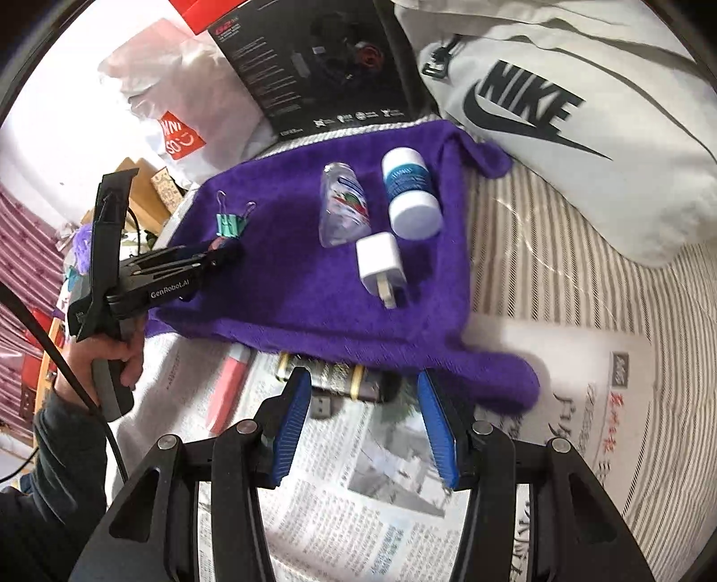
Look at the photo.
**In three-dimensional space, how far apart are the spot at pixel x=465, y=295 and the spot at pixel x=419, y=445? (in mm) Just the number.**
88

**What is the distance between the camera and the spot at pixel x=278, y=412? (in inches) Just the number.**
3.4

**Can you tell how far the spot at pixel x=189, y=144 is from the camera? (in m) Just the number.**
0.288

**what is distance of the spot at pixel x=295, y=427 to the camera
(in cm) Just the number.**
9.1

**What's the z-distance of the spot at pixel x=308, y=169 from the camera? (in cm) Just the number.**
27.3

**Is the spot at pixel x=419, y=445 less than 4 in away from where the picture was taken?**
No.

